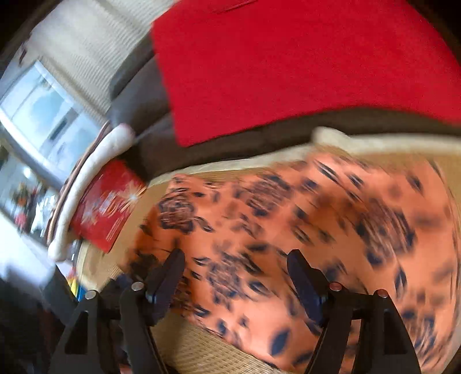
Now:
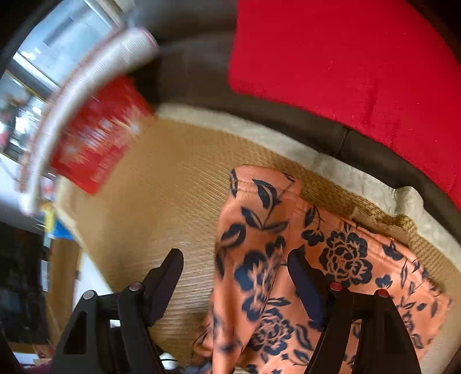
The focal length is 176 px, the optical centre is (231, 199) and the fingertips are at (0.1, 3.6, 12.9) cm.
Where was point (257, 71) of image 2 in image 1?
[190, 127]
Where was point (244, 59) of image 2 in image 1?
[181, 124]
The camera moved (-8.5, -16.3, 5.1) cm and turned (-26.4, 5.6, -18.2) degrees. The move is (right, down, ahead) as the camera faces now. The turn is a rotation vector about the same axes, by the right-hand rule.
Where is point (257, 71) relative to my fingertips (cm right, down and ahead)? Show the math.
In image 1: (190, 127)
Lens distortion: too large to triangulate
Estimated depth ~ 20.6 cm
Right of the camera ~ 3.8 cm
Down from the camera ~ -18.8 cm
From the fingertips = (right, down, depth) - fingertips = (3.8, -18.8, 20.6) - (0.1, 3.6, 12.9) = (3.7, -22.4, 7.7) cm
Between the fingers? no
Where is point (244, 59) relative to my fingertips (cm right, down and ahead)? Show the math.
In image 1: (181, 124)
Lens distortion: too large to triangulate
Estimated depth ~ 20.2 cm
Right of the camera ~ 1.9 cm
Down from the camera ~ -21.0 cm
From the fingertips = (right, down, depth) - fingertips = (1.9, -21.0, 20.2) - (0.1, 3.6, 12.9) = (1.8, -24.6, 7.3) cm
Between the fingers? no
